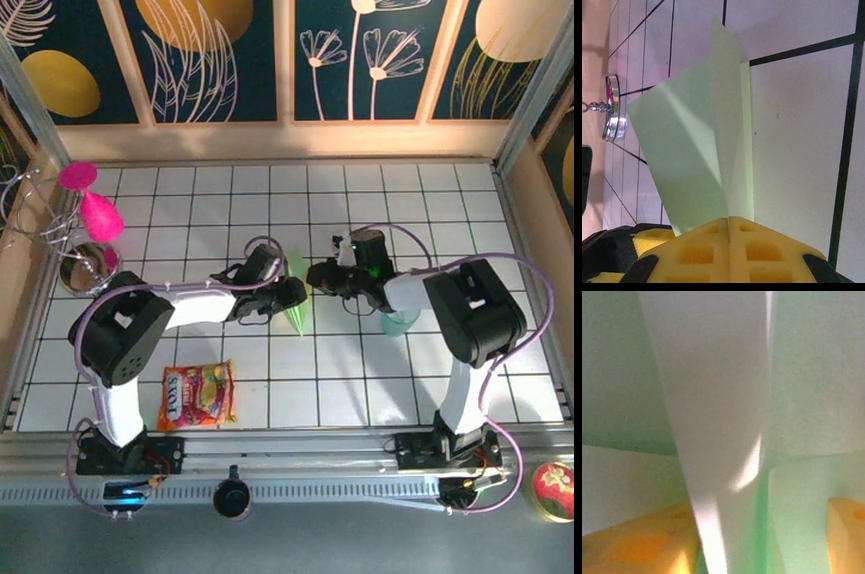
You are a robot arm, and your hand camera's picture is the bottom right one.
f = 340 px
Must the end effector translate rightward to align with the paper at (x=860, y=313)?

yes

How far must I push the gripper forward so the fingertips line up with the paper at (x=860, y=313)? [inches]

0.8

